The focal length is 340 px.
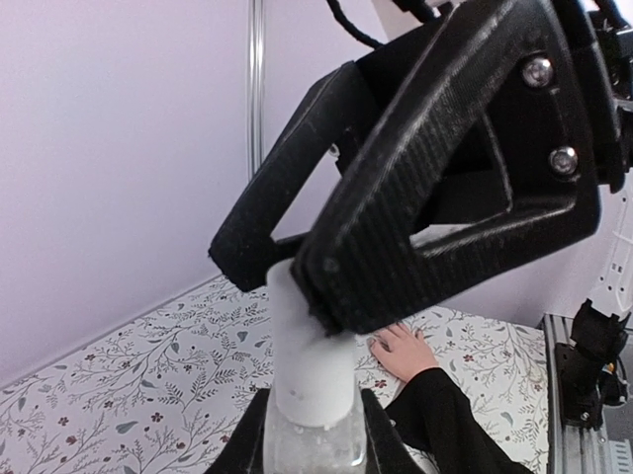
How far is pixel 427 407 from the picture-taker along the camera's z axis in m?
0.358

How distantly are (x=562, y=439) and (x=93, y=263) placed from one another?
2.568 feet

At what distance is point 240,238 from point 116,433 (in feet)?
1.393

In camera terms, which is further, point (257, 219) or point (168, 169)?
point (168, 169)

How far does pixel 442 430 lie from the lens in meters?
0.320

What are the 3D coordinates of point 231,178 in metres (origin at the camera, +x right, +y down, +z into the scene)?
(-0.198, -0.132, 0.797)

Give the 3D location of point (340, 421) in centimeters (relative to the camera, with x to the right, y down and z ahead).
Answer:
(0.5, 3.5, 5.5)

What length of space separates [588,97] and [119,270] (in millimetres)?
675

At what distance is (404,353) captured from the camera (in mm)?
475

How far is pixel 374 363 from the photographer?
0.491 m

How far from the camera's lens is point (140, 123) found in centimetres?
55.2

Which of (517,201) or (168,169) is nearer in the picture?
(517,201)

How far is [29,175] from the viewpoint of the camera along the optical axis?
0.387m

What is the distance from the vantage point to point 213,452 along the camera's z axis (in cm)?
32.6

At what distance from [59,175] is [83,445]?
1.333 ft

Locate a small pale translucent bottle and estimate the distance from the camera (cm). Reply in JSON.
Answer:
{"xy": [312, 439], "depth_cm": 5.3}

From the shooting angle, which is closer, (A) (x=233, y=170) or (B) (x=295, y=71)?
(B) (x=295, y=71)

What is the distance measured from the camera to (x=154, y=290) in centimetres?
64.5

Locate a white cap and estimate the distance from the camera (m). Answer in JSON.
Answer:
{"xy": [305, 346], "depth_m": 0.051}
